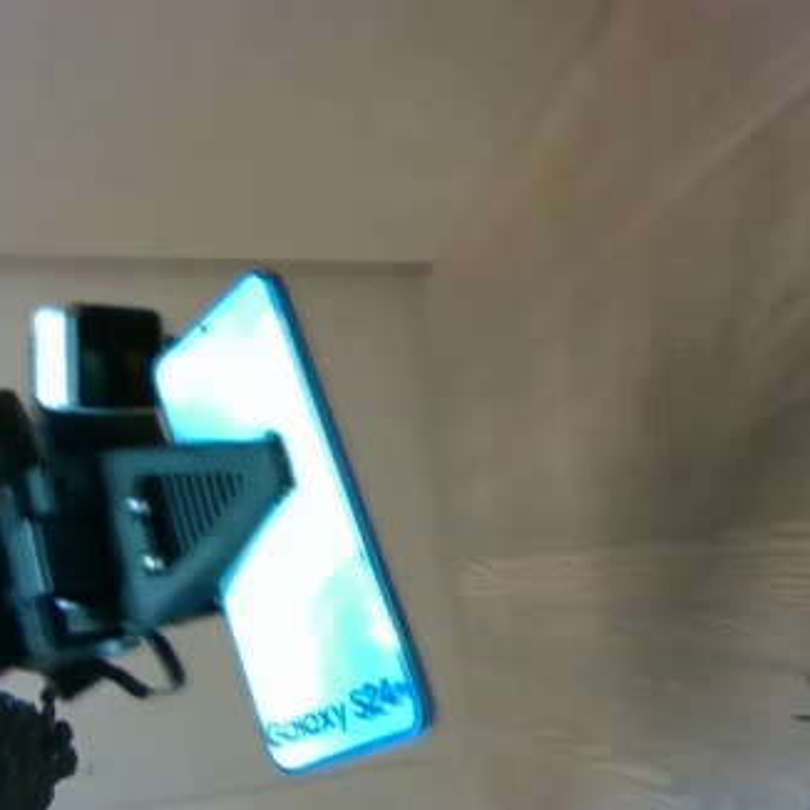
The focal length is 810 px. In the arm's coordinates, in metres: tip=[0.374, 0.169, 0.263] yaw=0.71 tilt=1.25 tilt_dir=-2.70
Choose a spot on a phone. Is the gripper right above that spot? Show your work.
Phone: at (306, 595)
Where the gripper would land: right of the picture
Error right in the picture ≈ -0.161 m
Error up in the picture ≈ -0.041 m
Picture right, in the arm's axes = (cos(yaw), sin(yaw)) = (cos(0.71), sin(0.71)) = (0.758, 0.652)
Picture up, in the arm's axes = (-sin(yaw), cos(yaw)) = (-0.652, 0.758)
Move = error right * picture right + error up * picture up = -0.161 * (0.758, 0.652) + (-0.041) * (-0.652, 0.758) = (-0.095, -0.136) m
New position = tip + move = (0.374, 0.169) + (-0.095, -0.136) = (0.279, 0.033) m
Distance to move = sqrt((-0.095)^2 + (-0.136)^2) = 0.166 m
Lined up (within 0.02 m)? 0.166 >= 0.02, so no
